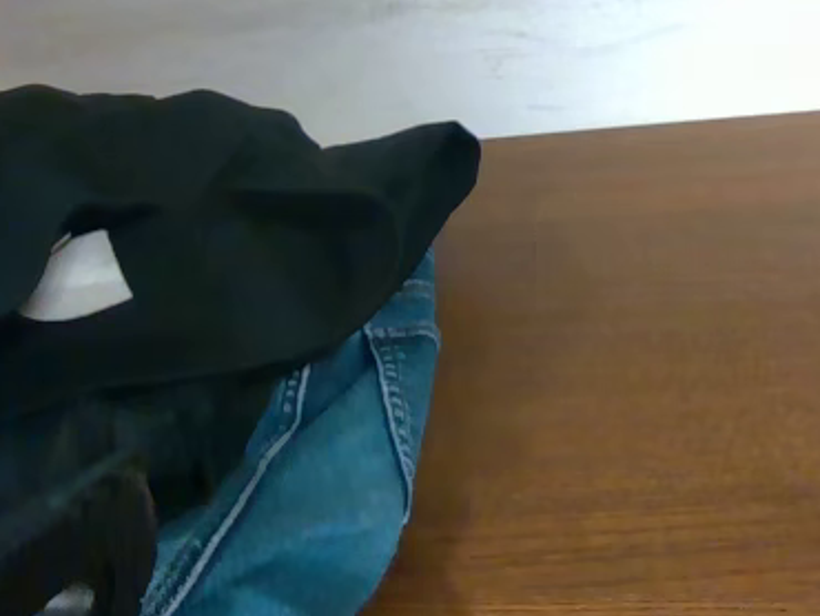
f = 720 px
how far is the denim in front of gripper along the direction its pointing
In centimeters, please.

8.3

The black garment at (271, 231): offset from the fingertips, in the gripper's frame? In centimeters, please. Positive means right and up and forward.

[-8.3, -4.0, 15.9]

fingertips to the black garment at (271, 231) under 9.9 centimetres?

no

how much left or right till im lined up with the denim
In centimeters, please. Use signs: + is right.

-7.2

